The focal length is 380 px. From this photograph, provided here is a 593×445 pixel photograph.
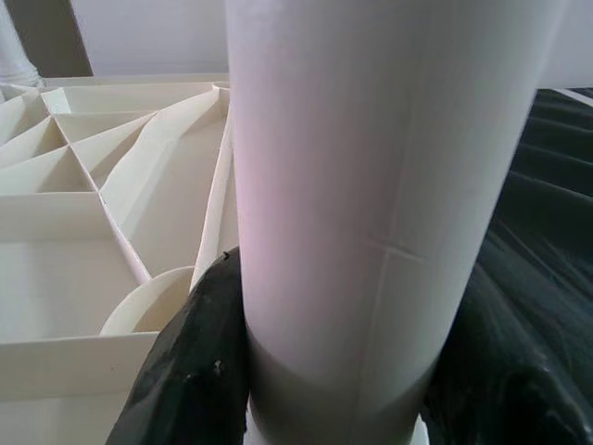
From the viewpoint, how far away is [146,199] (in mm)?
239

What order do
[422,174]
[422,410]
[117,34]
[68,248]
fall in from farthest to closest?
[117,34], [68,248], [422,410], [422,174]

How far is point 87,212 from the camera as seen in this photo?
205 millimetres

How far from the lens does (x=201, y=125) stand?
1.118 ft

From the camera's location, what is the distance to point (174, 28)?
1.516 ft

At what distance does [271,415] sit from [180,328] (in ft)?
0.079

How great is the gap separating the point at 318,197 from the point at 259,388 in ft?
0.127

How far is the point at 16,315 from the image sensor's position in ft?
0.537

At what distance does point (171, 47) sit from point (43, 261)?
14.45 inches

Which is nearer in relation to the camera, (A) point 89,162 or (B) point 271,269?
(B) point 271,269

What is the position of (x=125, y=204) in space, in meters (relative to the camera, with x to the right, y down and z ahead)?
(-0.104, -0.008, 0.230)

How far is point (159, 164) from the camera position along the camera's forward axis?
28.0 centimetres

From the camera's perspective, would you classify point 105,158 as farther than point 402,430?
Yes

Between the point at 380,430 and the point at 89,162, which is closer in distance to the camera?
the point at 380,430

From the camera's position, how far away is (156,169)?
273mm

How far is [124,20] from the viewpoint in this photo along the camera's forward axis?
18.26 inches

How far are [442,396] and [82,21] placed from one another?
1.865ft

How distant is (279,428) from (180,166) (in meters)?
0.237

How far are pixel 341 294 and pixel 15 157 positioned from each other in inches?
12.08

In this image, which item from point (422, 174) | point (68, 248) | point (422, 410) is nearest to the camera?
point (422, 174)

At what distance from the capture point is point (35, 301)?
0.171 metres

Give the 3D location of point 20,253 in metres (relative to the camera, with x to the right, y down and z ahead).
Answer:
(-0.145, 0.019, 0.199)

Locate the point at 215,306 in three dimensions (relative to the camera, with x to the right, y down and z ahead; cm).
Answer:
(-1.4, 1.5, 6.4)
